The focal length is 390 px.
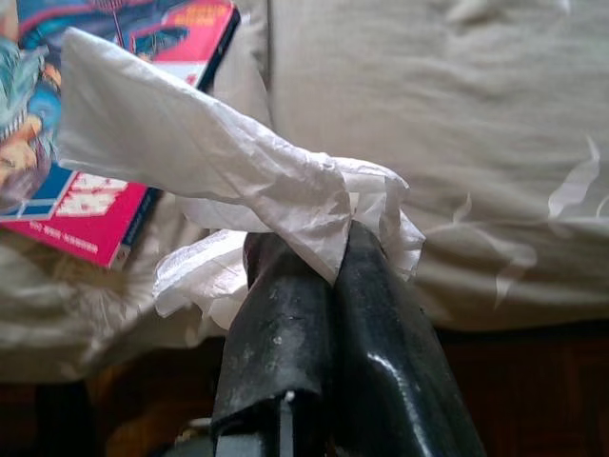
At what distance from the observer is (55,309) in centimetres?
21.2

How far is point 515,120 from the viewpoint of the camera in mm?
247

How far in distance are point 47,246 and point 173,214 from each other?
0.075 m

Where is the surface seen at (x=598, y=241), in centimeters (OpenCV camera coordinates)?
(18.9, 1.2, 24.0)

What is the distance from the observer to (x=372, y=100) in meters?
0.239

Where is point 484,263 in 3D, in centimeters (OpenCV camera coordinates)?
(11.4, 2.6, 23.7)

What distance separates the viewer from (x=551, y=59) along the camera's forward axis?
25.7 cm

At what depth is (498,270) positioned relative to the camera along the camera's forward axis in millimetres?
240

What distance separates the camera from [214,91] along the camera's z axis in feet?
0.731

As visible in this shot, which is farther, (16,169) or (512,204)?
(512,204)

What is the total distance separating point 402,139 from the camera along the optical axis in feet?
0.773

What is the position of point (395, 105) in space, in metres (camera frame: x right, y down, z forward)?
(0.057, -0.076, 0.240)

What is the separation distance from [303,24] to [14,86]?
0.573 feet

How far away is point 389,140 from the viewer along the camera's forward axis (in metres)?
0.235

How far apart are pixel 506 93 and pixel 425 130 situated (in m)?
0.065

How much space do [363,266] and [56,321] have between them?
0.727 ft

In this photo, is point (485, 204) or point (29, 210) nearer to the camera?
point (29, 210)

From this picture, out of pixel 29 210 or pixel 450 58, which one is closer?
pixel 29 210

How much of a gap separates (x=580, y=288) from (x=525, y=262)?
5.0 centimetres

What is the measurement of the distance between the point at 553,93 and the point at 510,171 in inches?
2.63

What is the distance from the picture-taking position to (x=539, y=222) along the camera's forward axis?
0.237 meters
